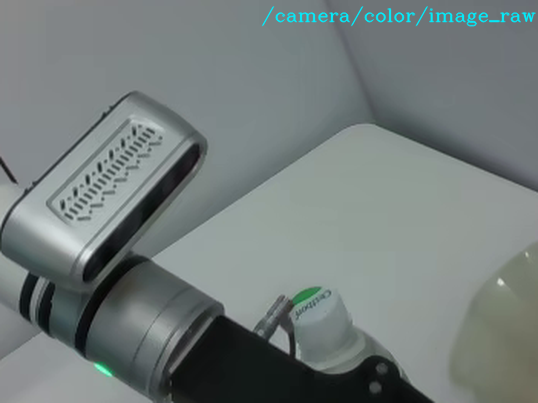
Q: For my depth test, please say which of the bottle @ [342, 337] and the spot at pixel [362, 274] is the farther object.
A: the spot at pixel [362, 274]
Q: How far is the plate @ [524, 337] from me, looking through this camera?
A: 61.4 centimetres
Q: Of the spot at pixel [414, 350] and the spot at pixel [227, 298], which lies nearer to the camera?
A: the spot at pixel [414, 350]
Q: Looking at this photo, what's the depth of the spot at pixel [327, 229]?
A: 85.7 centimetres
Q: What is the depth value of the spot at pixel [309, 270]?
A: 81.6 centimetres
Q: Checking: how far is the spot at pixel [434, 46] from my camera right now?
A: 79.8 centimetres
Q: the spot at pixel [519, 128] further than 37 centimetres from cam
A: yes
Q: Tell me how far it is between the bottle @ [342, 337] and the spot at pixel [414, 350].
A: 22.1 centimetres
